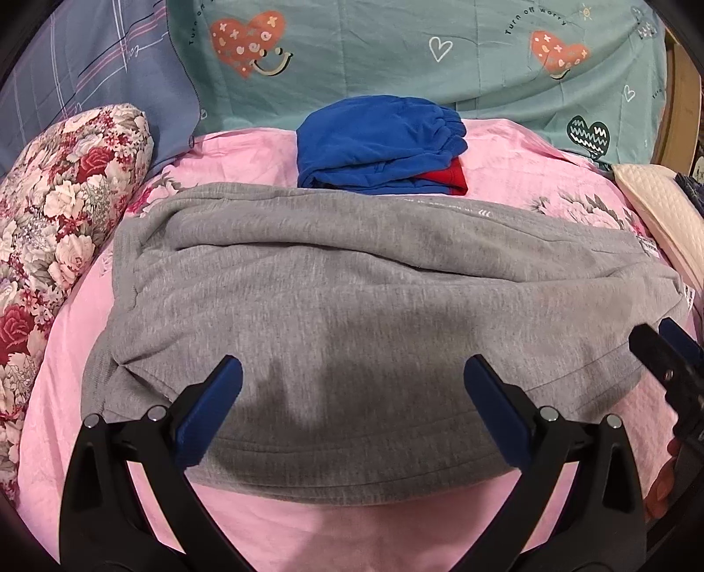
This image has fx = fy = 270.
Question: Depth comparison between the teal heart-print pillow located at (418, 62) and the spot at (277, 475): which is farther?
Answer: The farther one is the teal heart-print pillow located at (418, 62).

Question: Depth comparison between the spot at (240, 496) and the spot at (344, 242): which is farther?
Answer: The farther one is the spot at (344, 242).

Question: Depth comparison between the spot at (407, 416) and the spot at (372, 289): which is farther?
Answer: The farther one is the spot at (372, 289).

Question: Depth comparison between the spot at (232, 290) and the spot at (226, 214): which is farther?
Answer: The farther one is the spot at (226, 214).

